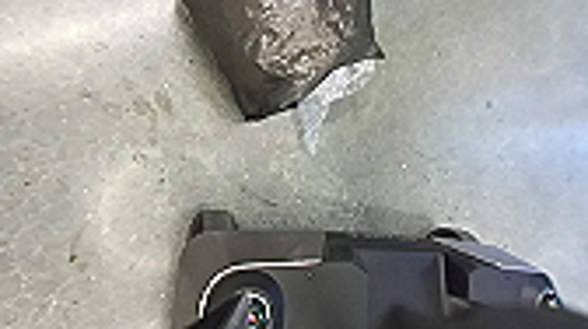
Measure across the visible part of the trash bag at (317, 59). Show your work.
True size: about 28.7 cm
Endpoints: (215, 59), (379, 59)
Apparent size = 379 - 215 = 164 px
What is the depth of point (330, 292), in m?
0.453
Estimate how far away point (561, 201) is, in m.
1.096
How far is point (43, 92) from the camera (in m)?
0.554
